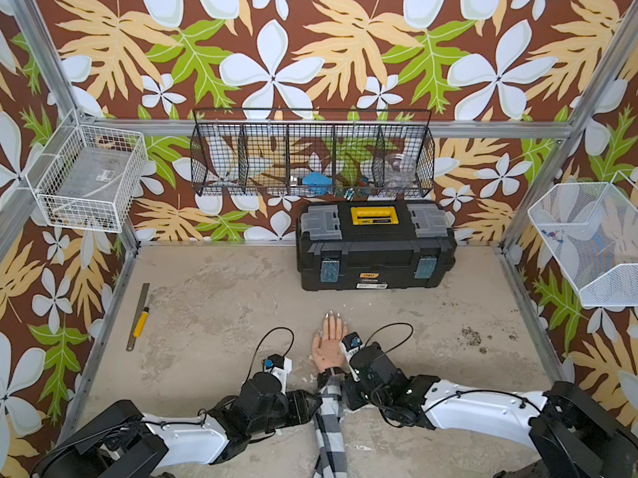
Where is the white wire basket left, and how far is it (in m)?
(81, 177), 0.869 m
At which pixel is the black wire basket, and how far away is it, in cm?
(289, 152), 99.3 cm
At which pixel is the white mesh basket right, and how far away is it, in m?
(615, 247), 0.835 m
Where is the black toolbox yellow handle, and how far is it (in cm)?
(340, 244), 98.5 cm
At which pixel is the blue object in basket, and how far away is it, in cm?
(314, 180), 96.1 cm
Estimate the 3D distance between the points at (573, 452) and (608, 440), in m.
0.07
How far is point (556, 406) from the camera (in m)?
0.50
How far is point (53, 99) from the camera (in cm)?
87.8
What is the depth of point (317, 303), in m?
1.09
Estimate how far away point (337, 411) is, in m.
0.85
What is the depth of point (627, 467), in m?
0.45
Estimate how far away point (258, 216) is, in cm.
119.5
